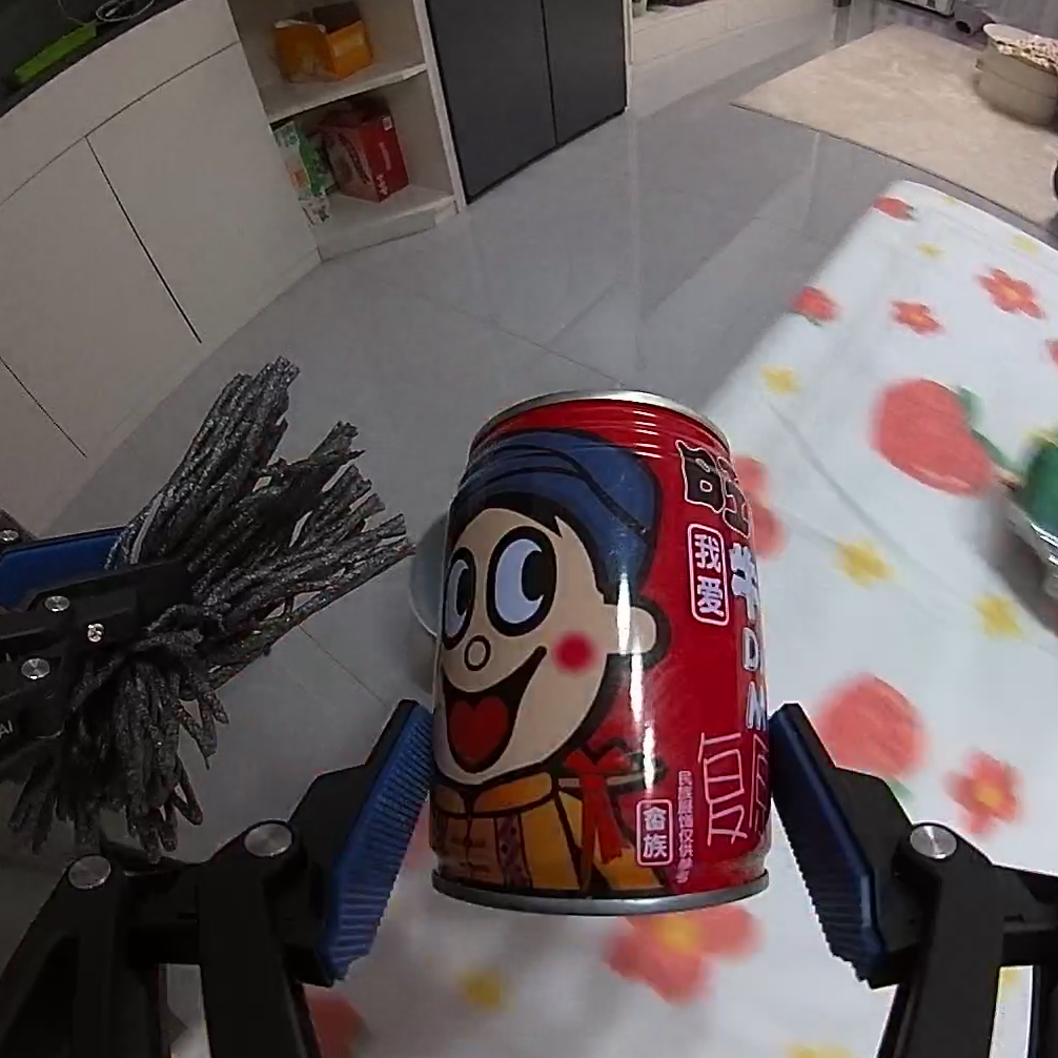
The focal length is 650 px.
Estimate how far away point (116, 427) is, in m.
1.33
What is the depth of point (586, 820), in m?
0.09
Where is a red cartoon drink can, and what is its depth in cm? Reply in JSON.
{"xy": [603, 741], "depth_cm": 8.9}
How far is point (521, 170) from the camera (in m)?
1.81
